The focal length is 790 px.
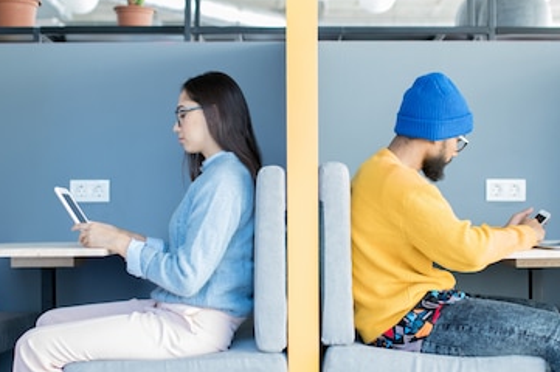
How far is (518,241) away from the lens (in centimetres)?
226

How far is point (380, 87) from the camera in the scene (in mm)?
3435

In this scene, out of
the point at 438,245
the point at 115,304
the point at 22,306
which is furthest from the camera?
the point at 22,306

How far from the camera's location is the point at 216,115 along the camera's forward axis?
8.13 feet

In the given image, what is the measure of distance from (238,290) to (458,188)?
1.38m

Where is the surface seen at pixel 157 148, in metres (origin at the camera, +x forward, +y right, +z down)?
(3.44, -0.53, -0.16)

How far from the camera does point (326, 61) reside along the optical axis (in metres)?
3.44

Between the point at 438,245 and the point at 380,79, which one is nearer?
the point at 438,245

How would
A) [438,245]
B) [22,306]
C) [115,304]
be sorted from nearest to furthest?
[438,245], [115,304], [22,306]

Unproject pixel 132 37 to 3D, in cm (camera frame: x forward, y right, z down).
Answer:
(480, -89, -89)

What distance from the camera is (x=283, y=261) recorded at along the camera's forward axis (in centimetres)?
228

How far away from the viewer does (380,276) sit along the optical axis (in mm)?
2322

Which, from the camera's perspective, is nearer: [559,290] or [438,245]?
[438,245]

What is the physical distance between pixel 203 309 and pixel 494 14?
243 centimetres

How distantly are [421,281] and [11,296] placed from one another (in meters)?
1.94

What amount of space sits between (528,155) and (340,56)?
922 mm

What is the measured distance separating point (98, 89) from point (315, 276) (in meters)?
1.64

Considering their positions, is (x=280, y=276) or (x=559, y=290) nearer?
(x=280, y=276)

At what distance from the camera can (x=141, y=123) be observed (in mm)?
3454

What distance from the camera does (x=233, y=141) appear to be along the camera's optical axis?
2481 millimetres

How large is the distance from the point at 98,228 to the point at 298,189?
25.1 inches

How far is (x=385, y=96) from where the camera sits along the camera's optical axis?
11.3 ft

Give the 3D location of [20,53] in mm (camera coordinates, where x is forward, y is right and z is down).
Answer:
(3502, -1143, -584)
